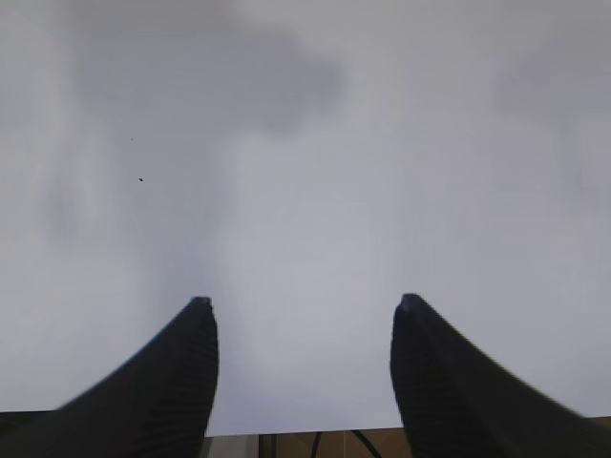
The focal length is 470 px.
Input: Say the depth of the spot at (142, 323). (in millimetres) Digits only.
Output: 321
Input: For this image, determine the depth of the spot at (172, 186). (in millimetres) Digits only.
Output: 312
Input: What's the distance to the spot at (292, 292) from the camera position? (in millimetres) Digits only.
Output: 324
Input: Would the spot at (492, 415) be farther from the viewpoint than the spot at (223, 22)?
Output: No.
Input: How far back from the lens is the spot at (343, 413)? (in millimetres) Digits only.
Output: 336
